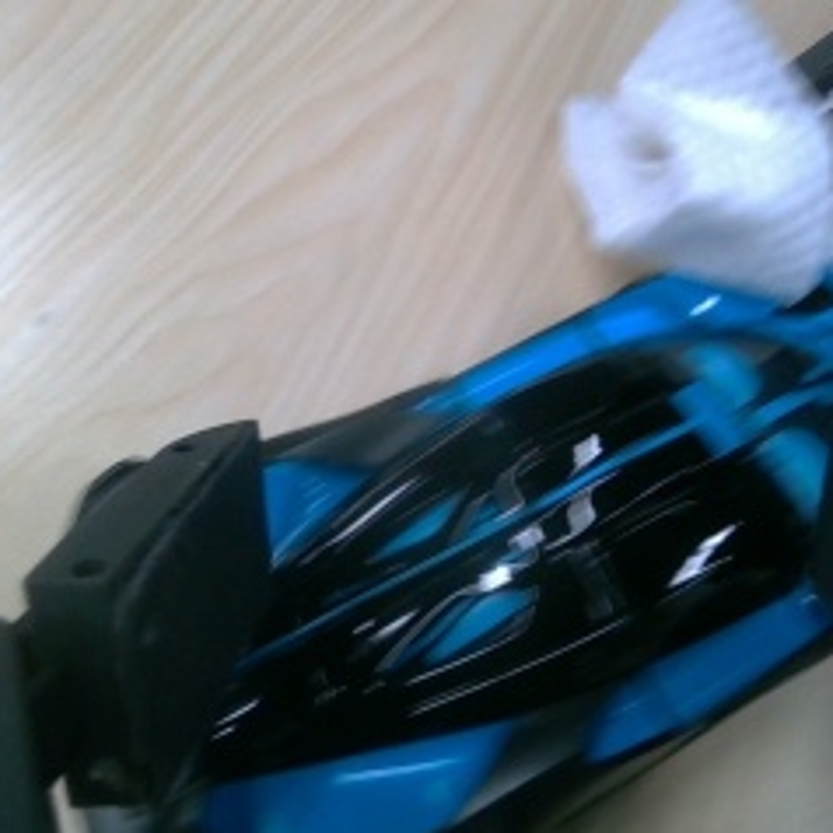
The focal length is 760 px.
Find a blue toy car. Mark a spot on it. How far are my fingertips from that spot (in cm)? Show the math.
Where the fingertips would meet: pixel (534, 470), depth ≈ 11.4 cm
Blue toy car: pixel (544, 523), depth ≈ 9.7 cm
Forward = object depth − fingertip depth = 9.7 − 11.4 = -1.7 cm
Right of the fingertips ≈ 0.0 cm
Down from the fingertips ≈ 0.6 cm
Total distance = √(forward² + right² + down²) = √((-1.7)² + 0.0² + 0.6²) = 1.8 cm
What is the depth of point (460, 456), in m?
0.104
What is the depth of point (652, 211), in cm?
13.0
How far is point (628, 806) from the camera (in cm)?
11.1
